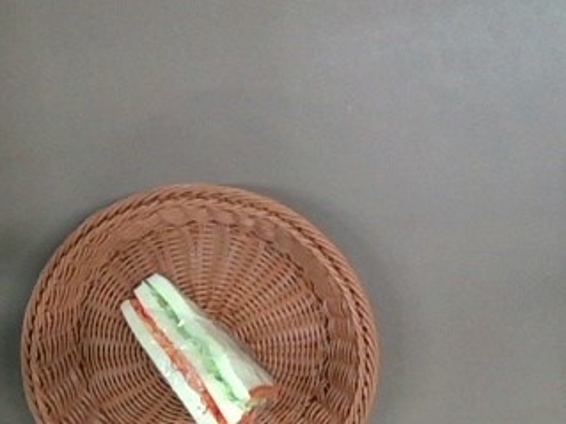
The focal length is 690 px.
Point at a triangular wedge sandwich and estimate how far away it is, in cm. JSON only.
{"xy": [199, 355], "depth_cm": 52.9}
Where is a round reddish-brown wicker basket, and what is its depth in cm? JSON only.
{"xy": [87, 307], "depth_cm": 59.8}
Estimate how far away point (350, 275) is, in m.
0.55
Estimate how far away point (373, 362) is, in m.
0.56
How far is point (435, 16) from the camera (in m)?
0.58
